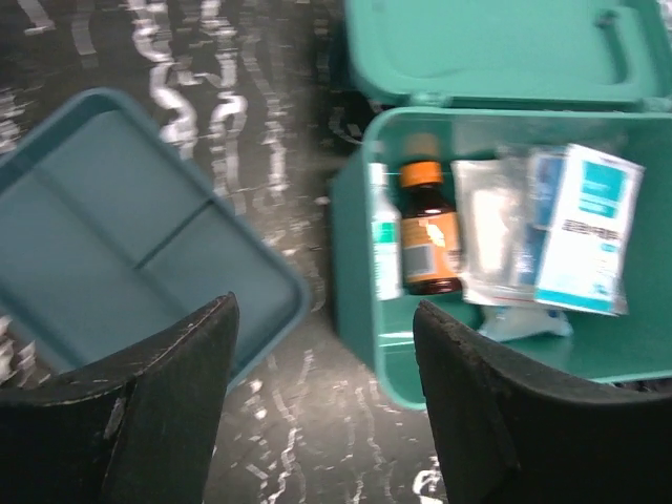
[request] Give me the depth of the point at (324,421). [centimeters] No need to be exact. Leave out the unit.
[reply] 32
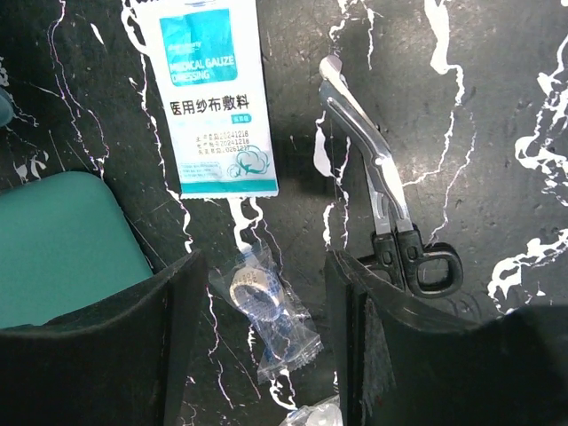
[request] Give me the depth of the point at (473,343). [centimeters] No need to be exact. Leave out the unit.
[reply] 4
